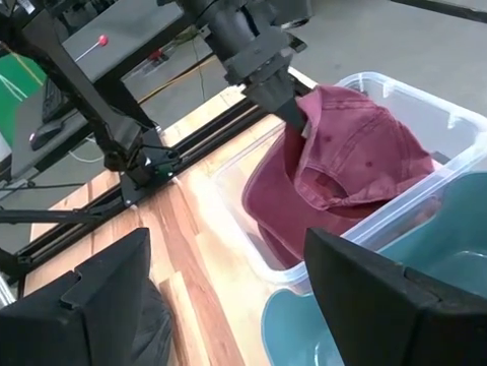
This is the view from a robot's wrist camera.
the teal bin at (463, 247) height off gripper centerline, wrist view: 137 millimetres down
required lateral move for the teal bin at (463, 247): right
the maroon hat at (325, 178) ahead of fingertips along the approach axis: 299 millimetres
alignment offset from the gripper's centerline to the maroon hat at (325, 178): 148 millimetres right and 85 millimetres down
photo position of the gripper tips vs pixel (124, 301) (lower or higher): higher
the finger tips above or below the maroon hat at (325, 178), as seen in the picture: below
